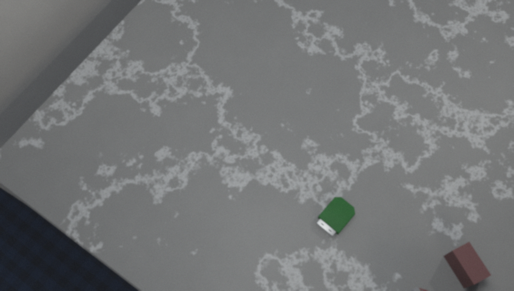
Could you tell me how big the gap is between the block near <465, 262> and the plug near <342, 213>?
about 119 mm
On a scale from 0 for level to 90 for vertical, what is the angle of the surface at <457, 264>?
about 89°
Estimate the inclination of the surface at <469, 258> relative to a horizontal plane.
about 0°
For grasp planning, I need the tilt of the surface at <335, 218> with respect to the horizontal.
about 0°
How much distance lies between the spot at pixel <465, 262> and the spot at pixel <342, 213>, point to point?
about 154 mm
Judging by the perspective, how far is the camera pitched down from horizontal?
about 67°
